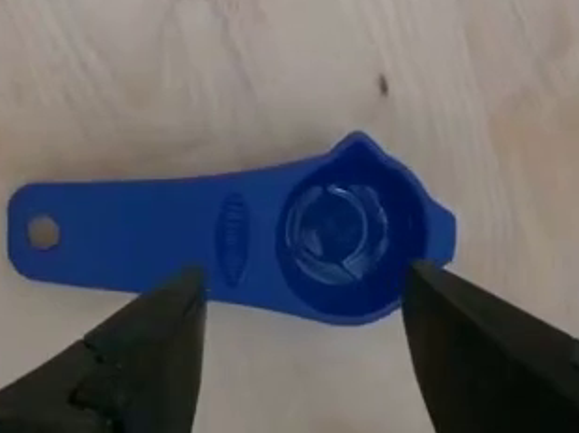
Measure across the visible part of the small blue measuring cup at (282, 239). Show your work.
Physical span ~ 12.7 cm
Edge pixels: (30, 279), (451, 214)
Span in the image = sqrt((451 - 30)**2 + (279 - 214)**2) = 426 px
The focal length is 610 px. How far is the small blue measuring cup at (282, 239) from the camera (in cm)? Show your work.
Distance from the camera = focal length * physical span / span in the image = 610 * 12.7 / 426 = 18.2 cm
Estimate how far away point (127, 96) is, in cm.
18.2
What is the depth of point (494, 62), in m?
0.211
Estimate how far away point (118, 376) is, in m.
0.065
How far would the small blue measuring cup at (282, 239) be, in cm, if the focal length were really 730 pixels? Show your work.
Distance from the camera = focal length * physical span / span in the image = 730 * 12.7 / 426 = 21.8 cm
